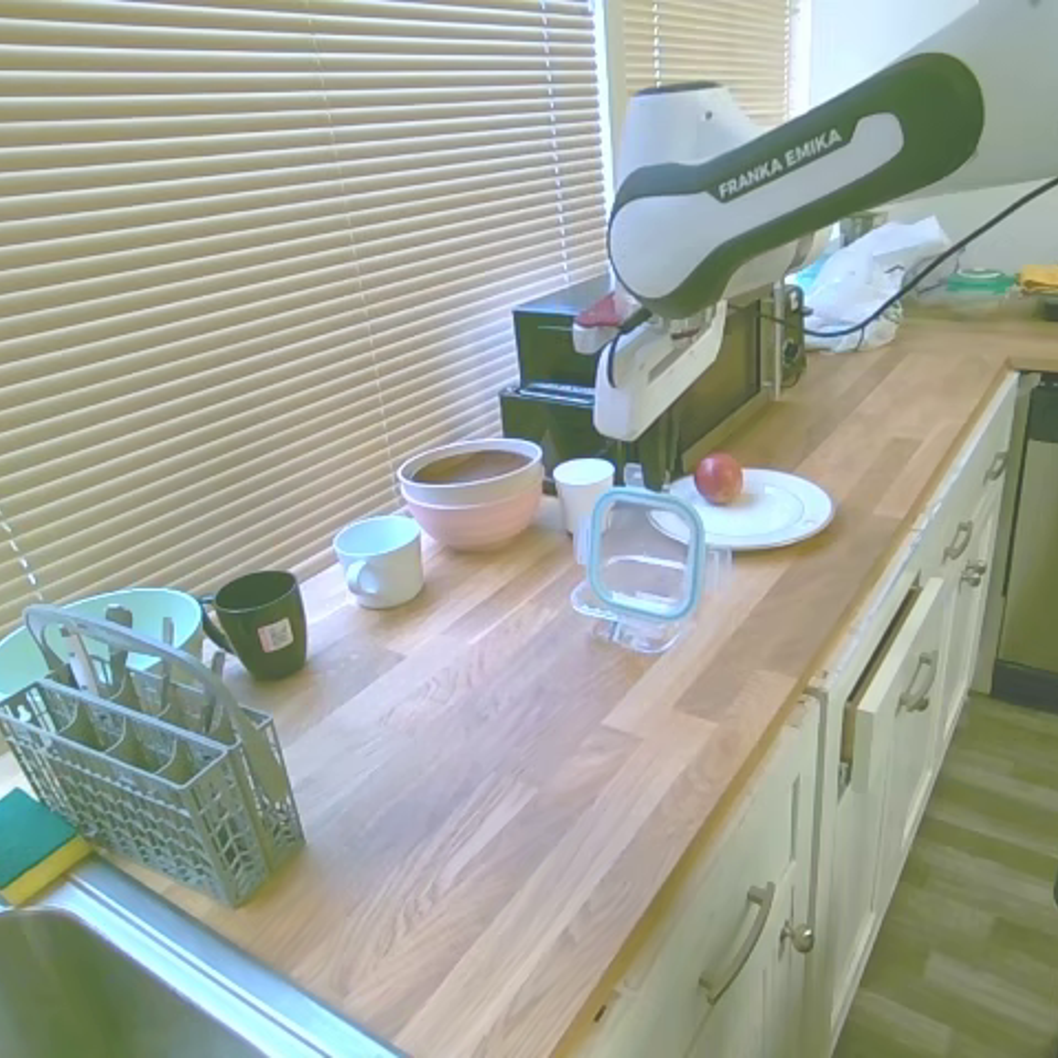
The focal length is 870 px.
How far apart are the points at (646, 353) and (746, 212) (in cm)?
19.3
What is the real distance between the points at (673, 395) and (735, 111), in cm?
23.3
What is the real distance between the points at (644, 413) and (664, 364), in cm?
4.9
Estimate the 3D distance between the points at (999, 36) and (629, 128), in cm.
28.8
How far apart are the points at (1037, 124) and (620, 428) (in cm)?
36.5
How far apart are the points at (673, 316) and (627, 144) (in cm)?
16.0
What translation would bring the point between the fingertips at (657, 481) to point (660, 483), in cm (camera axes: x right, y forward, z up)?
0.2, -1.0, -0.3
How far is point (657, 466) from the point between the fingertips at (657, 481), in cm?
2.8
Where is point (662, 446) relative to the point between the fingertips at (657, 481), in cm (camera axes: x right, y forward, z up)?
0.2, -4.5, 3.0
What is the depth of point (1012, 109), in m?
0.43
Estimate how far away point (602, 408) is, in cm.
70.3
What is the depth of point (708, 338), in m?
0.80
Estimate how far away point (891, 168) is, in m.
0.45
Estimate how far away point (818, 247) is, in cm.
62.5
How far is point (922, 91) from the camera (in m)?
0.43
